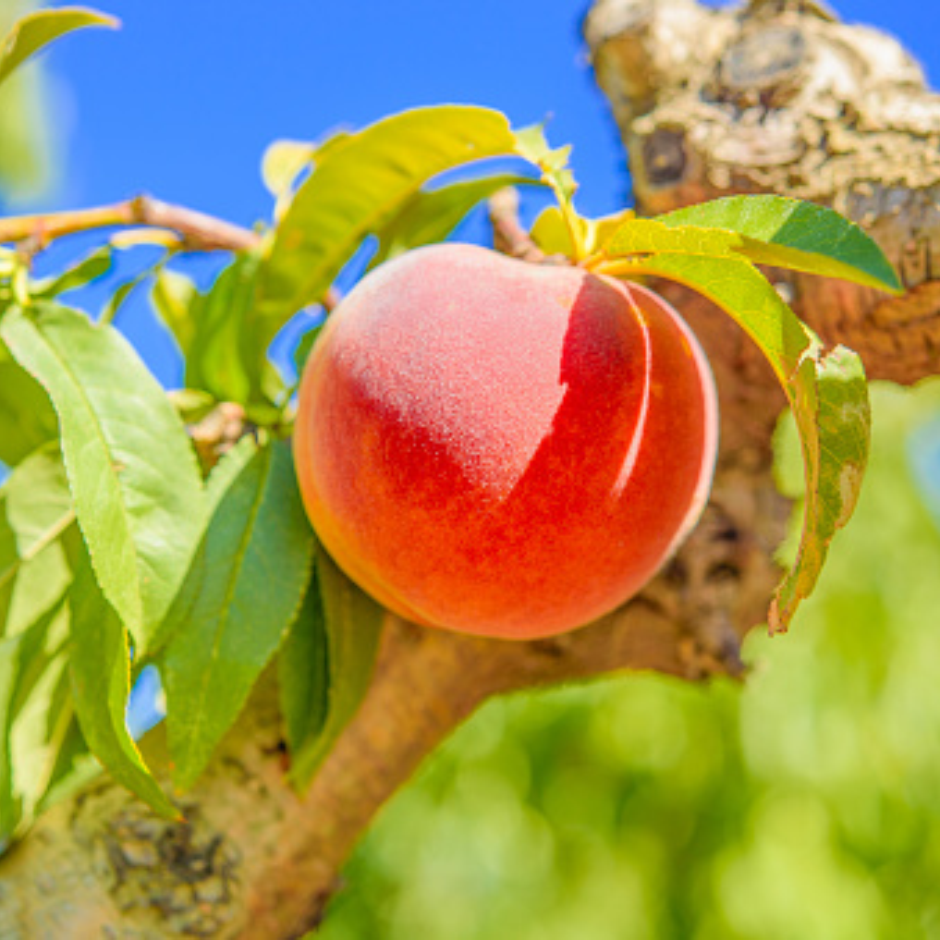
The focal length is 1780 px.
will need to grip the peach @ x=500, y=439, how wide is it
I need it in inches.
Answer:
3.0 inches
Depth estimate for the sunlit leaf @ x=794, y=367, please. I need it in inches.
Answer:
11.6 inches
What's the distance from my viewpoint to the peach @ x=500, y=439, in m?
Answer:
0.314 meters
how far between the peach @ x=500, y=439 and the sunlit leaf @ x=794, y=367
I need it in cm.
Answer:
5.3 centimeters
